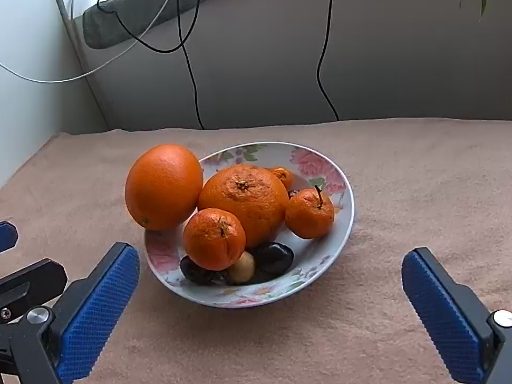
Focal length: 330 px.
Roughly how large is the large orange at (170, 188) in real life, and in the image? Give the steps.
Physical size ≈ 6.0 cm
Edge pixels: (127, 175), (198, 198)
Size in pixels = √((198 - 127)² + (198 - 175)²) = 75 px
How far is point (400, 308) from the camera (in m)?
0.20
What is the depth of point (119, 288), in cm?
9.2
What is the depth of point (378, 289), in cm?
21.6
